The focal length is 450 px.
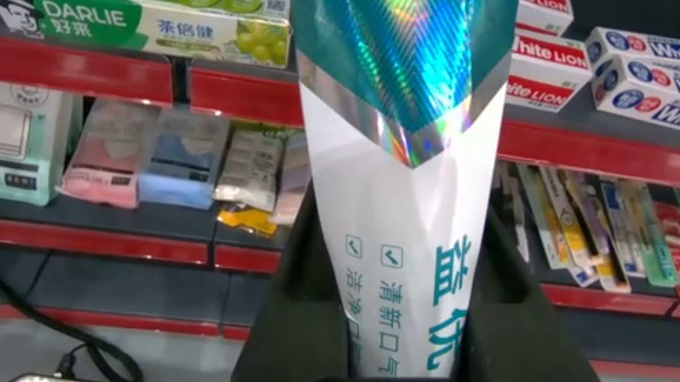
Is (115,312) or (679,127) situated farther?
(115,312)

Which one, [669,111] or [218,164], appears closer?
[669,111]

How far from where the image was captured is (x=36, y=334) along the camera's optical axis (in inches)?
41.63

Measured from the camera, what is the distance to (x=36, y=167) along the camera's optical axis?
0.700 m

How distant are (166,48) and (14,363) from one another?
100.9cm

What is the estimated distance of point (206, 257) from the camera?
0.759m

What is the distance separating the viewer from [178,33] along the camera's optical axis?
364mm

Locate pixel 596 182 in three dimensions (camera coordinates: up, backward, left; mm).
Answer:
(17, -917, -522)

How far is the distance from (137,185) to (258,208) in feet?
0.639

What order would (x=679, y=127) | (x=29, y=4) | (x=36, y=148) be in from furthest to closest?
(x=36, y=148)
(x=679, y=127)
(x=29, y=4)

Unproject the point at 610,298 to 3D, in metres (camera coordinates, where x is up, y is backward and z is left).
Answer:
(-0.196, -0.820, -0.491)

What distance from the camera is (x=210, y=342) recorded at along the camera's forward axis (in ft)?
3.686

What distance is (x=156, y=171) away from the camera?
0.741m

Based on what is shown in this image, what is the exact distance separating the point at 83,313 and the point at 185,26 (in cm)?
90.4

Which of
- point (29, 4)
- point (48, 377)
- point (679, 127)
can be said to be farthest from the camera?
point (48, 377)

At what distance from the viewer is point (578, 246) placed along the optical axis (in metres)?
0.825

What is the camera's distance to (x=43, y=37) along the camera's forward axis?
1.211 ft

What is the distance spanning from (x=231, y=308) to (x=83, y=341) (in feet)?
1.116

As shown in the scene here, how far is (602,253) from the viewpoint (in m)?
0.829

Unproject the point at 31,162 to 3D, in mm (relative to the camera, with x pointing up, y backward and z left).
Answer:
(44, -698, 470)

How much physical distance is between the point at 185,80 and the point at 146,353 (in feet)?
2.987

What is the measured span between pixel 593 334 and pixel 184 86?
3.851ft

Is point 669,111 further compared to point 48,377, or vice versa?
point 48,377
